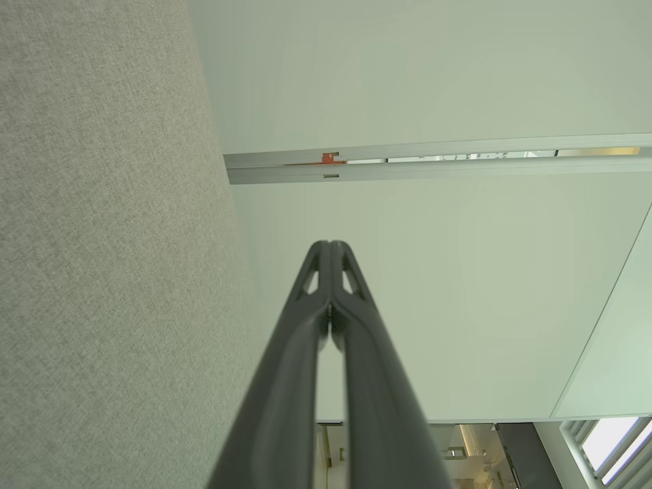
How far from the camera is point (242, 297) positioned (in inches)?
17.67

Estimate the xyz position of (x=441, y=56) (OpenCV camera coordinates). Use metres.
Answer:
(0.217, -0.354, 0.607)

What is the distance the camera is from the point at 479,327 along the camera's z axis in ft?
3.184

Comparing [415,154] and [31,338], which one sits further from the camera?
[415,154]

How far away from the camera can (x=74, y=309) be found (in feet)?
0.569

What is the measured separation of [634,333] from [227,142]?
123.3cm

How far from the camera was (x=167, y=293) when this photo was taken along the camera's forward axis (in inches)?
10.20

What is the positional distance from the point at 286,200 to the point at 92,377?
0.619 m

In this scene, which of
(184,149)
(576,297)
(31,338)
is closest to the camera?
(31,338)

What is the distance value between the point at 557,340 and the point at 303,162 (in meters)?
0.902

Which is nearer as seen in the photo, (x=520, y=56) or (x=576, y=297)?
(x=520, y=56)

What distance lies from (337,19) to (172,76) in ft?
1.418

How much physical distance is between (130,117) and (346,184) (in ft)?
1.843

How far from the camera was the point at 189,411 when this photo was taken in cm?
29.0

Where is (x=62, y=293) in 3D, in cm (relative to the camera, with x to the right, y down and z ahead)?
(-13.7, 2.5, 16.6)

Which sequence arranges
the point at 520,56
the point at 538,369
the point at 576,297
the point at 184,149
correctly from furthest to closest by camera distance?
the point at 538,369 → the point at 576,297 → the point at 520,56 → the point at 184,149

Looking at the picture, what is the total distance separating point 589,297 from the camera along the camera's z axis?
2.921 feet

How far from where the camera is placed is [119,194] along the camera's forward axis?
20.9 cm

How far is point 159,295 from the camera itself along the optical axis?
0.248 m

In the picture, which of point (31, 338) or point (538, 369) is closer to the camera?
point (31, 338)

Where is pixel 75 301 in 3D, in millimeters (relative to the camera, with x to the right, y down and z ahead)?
(-135, 31, 174)

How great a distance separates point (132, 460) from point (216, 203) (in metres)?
0.242

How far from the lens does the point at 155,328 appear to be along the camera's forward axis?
245mm
